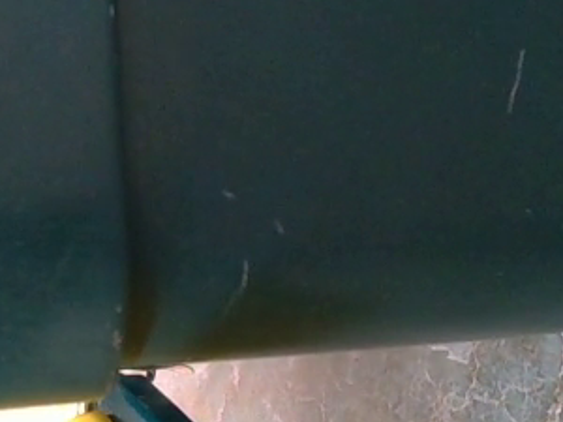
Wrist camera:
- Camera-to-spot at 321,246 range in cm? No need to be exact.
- About 6 cm.
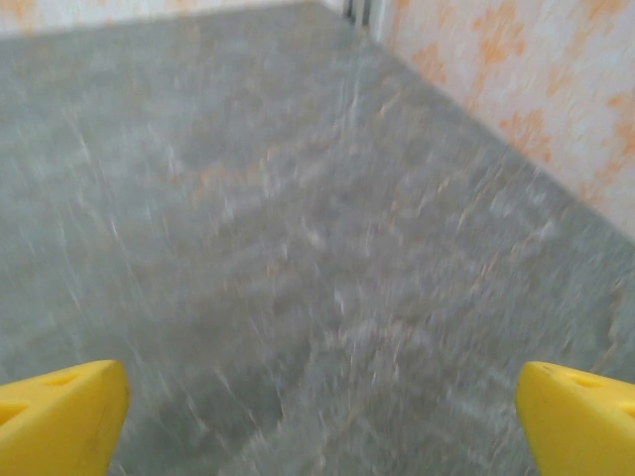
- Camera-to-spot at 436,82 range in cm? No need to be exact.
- About 40 cm.
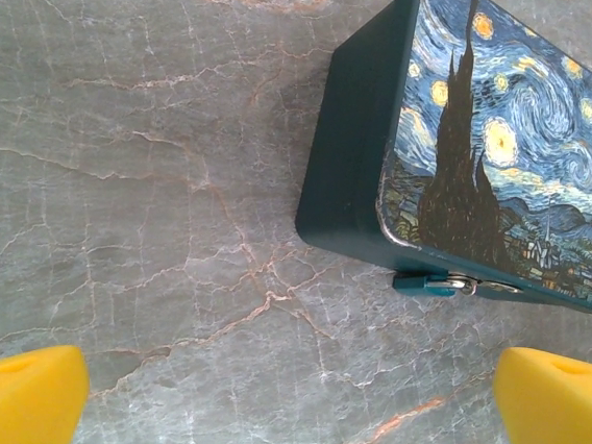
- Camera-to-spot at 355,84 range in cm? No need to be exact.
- About 20 cm.
